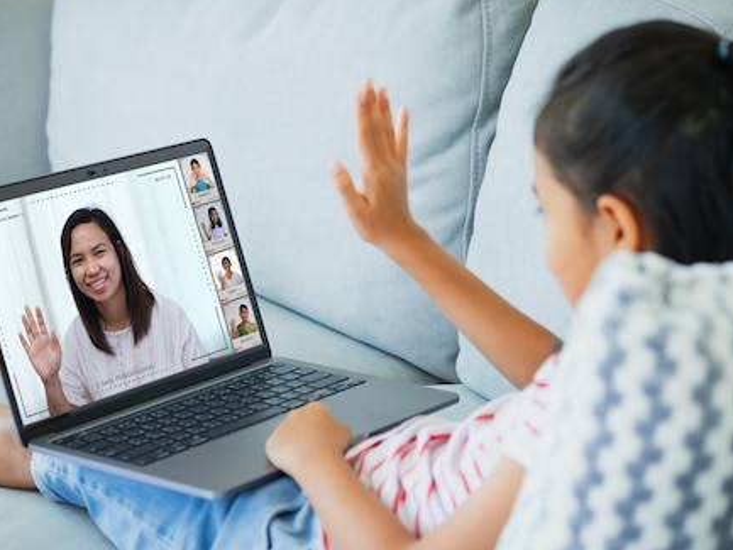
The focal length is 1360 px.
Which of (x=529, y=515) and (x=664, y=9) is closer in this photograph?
(x=529, y=515)

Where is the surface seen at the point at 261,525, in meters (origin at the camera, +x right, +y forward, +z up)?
(-0.09, 1.15, -0.21)

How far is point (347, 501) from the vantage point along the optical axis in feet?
3.45

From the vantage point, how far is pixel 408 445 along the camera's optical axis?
45.9 inches

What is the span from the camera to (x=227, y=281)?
1.48 meters

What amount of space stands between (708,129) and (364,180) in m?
0.39

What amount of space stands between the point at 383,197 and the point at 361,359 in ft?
1.60

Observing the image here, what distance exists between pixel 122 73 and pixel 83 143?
5.6 inches

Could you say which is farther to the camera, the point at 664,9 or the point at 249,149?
the point at 249,149

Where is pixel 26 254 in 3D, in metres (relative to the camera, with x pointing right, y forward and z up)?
(-0.34, 1.34, 0.02)

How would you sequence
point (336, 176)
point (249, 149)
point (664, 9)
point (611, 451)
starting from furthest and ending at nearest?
point (249, 149), point (664, 9), point (336, 176), point (611, 451)

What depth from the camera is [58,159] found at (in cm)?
215

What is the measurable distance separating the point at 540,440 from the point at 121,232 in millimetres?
684

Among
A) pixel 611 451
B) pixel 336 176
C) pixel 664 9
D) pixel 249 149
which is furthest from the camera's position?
pixel 249 149

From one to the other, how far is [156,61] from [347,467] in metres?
0.99

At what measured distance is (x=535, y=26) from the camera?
1.53 metres

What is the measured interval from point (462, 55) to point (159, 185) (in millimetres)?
389

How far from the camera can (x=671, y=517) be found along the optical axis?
776 mm

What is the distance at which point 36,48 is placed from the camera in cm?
224

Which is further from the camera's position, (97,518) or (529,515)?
(97,518)

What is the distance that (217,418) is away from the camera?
1.32m

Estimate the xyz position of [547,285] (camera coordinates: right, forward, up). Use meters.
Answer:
(0.19, 1.41, -0.01)

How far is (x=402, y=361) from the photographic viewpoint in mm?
1690
